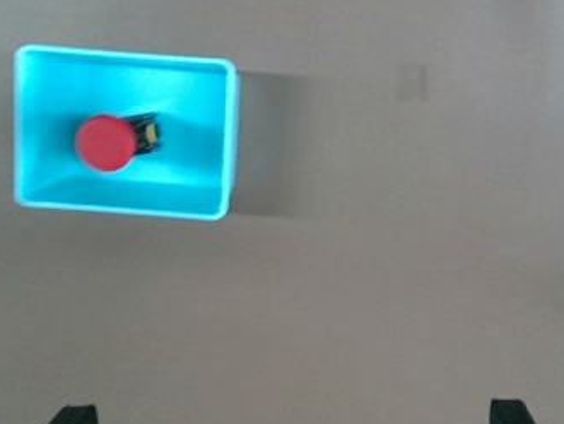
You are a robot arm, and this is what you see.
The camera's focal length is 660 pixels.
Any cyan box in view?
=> yes
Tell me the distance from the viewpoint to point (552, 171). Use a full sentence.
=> The image puts point (552, 171) at a depth of 50.1 cm.
